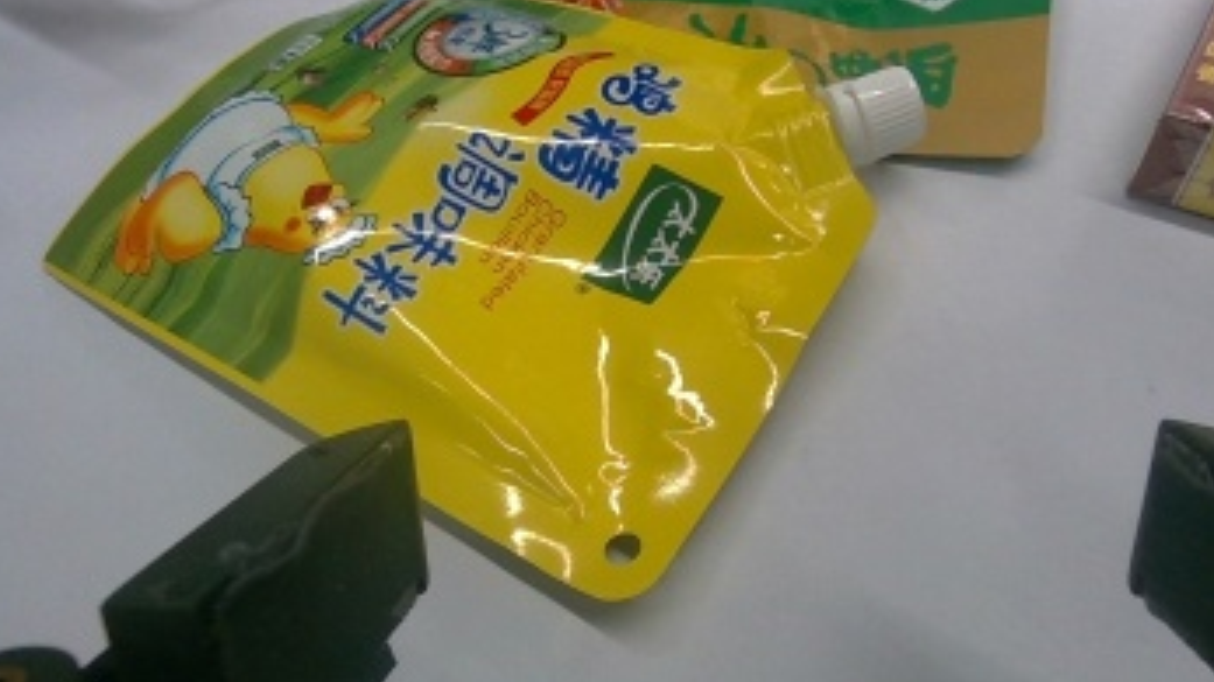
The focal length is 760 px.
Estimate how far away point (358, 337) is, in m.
0.164
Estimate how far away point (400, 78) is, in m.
0.203
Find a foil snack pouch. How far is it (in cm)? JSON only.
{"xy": [491, 222], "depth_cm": 17.8}
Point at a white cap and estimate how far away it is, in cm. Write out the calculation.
Position in the image: (876, 106)
Endpoints: (838, 129), (920, 96)
Size in pixels = sqrt((920 - 838)^2 + (129 - 96)^2) = 88 px
Real size: about 2.2 cm
Depth = focal length * real size / size in pixels = 760 * 2.2 / 88 = 19.0 cm
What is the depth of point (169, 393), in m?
0.181
